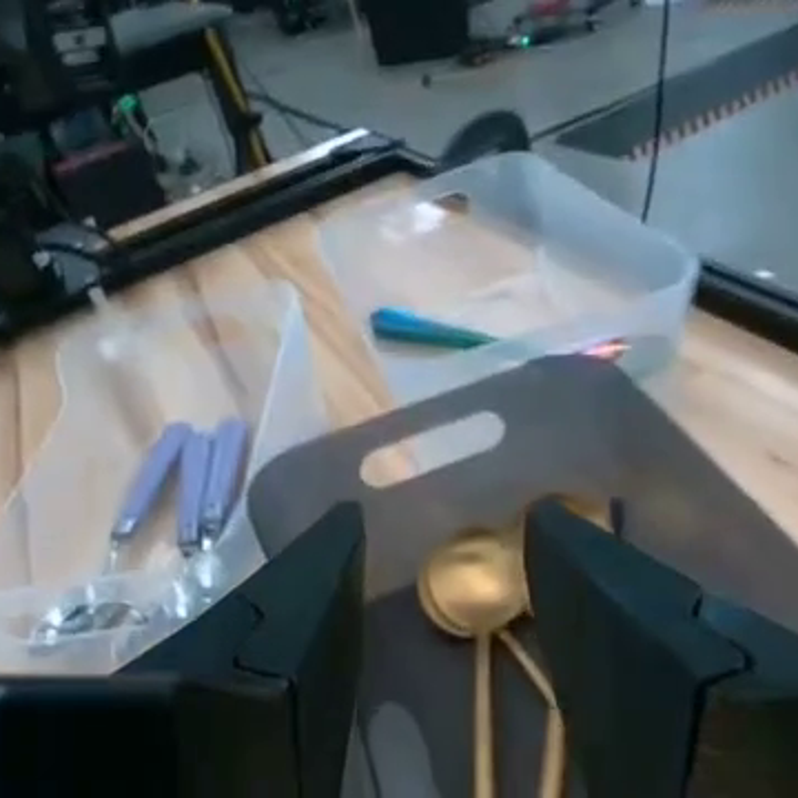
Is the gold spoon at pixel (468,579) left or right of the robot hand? right
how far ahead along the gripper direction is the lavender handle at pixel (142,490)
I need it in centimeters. The lavender handle at pixel (142,490): 25.8cm.
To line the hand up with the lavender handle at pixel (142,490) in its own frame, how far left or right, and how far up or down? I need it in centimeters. Move the gripper 14.6cm to the left and 13.0cm down.
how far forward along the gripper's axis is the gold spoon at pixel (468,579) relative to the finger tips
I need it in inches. 5.6in ahead.
